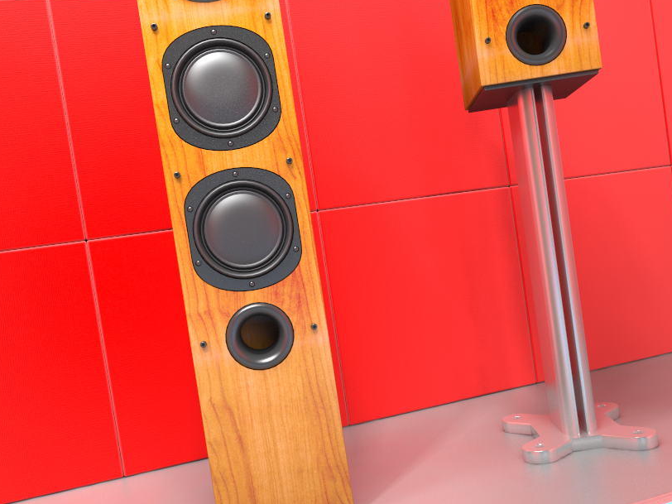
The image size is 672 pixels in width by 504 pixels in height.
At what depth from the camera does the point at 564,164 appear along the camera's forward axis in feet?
6.12

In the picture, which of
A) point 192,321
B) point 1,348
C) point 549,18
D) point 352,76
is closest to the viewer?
point 192,321

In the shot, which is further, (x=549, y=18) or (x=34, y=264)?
(x=34, y=264)

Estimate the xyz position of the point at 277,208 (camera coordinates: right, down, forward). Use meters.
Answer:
(-0.09, -0.07, 1.10)

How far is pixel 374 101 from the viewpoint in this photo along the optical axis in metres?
1.72

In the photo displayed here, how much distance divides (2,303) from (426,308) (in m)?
0.92

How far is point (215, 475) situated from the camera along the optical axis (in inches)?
42.6

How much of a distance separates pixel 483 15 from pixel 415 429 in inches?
33.3

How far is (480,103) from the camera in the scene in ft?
4.44

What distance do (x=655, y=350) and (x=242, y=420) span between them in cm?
130

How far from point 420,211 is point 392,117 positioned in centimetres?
23

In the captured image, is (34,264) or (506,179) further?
(506,179)

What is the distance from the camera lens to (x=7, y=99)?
150 centimetres

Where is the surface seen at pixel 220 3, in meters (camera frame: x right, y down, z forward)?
(-0.17, -0.36, 1.09)

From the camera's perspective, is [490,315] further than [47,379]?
Yes

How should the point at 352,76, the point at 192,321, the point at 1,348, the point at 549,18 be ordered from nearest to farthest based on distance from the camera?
the point at 192,321 < the point at 549,18 < the point at 1,348 < the point at 352,76

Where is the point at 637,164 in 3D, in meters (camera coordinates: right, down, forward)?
(0.80, -0.23, 1.93)

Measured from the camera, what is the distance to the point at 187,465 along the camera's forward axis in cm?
155

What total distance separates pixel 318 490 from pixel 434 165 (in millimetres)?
910

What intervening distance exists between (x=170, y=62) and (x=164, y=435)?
2.71 feet

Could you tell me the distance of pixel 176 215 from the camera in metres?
1.08

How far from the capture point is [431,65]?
5.80 feet

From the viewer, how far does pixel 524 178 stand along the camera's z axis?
52.2 inches
